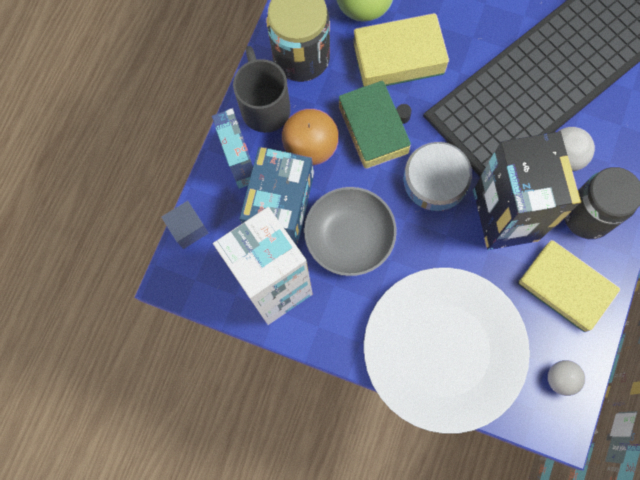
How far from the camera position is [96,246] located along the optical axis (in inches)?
69.43

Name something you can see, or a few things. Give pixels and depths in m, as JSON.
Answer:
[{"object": "can", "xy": [437, 176], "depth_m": 0.932}]

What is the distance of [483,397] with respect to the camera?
2.908 feet

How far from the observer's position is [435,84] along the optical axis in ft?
3.288

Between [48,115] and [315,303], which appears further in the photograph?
[48,115]

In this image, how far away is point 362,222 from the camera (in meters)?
0.952

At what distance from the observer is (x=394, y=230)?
3.025 ft

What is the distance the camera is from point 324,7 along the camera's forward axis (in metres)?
0.903

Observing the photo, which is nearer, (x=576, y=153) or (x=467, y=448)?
(x=576, y=153)

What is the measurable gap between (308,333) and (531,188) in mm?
326

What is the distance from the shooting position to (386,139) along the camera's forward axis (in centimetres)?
94.8

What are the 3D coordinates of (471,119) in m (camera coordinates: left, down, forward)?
(-0.200, -0.159, 0.970)

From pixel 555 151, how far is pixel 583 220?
5.48 inches

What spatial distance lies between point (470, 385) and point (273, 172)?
35.5cm

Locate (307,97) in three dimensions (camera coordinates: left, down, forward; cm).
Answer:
(1.7, -19.5, 100.2)

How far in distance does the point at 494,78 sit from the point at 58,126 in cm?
124.0

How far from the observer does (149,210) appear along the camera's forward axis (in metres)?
1.783

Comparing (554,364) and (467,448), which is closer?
(554,364)
